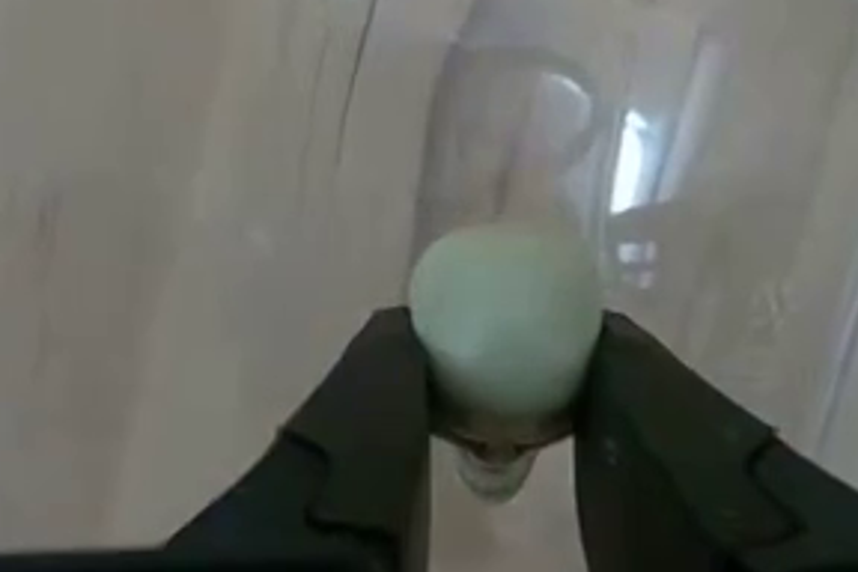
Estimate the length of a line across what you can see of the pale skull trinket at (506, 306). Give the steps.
Real span ≈ 2.4 cm
Edges: (490, 224), (536, 455)
Span in the image = √((536 - 490)² + (455 - 224)²) = 236 px
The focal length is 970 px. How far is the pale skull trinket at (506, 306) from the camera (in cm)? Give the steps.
Distance = focal length × real span / span in the image = 970 × 2.4 / 236 = 9.9 cm
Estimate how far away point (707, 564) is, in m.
0.062
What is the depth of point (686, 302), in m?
0.141
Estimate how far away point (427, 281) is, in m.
0.099
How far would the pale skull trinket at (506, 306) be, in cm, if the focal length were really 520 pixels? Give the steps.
Distance = focal length × real span / span in the image = 520 × 2.4 / 236 = 5.3 cm
